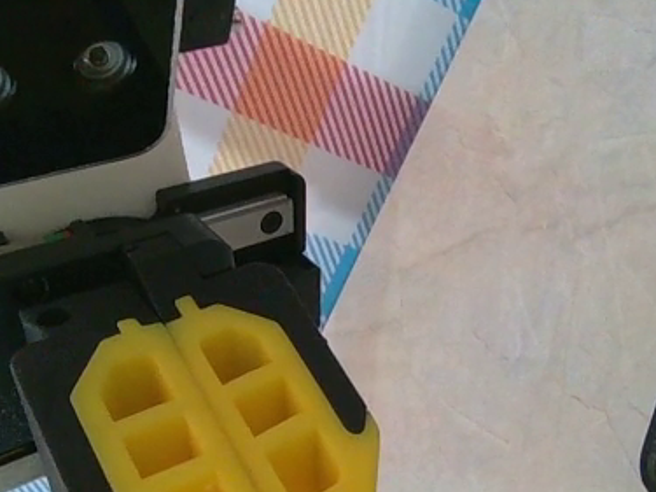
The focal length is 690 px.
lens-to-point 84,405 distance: 106 mm
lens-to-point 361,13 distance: 688 mm
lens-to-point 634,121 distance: 423 mm
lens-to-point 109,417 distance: 105 mm
